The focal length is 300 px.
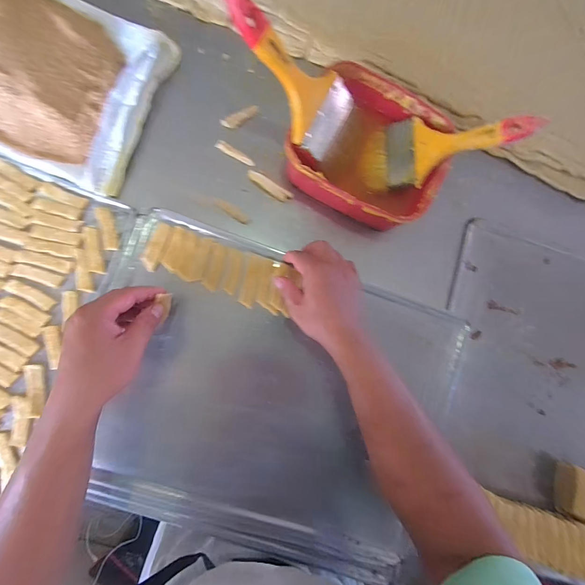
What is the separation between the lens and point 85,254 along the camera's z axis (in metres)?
0.381

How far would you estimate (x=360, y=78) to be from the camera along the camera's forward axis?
0.392 metres

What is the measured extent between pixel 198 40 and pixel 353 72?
0.231 m

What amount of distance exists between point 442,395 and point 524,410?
165mm

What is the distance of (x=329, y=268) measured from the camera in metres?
0.313

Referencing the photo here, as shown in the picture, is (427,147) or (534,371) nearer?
(427,147)

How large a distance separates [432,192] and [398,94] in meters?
0.137

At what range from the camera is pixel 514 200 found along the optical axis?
0.482 meters

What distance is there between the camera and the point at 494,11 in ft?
1.509

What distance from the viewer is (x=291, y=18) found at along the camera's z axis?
0.420 meters

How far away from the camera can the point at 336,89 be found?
0.365 meters

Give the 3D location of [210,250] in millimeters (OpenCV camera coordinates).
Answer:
(-106, -54, 383)

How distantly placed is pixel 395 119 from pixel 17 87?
18.48 inches

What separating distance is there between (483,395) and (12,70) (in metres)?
0.738

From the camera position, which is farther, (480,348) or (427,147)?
(480,348)

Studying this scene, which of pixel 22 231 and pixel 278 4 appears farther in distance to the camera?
pixel 278 4

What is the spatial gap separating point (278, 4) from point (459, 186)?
1.210 ft

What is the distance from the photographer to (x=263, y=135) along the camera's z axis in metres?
0.431

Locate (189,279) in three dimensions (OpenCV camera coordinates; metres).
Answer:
(-0.131, -0.016, 0.377)

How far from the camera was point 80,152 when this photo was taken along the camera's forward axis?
1.247ft

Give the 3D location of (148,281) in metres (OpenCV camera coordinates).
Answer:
(-0.179, -0.014, 0.369)
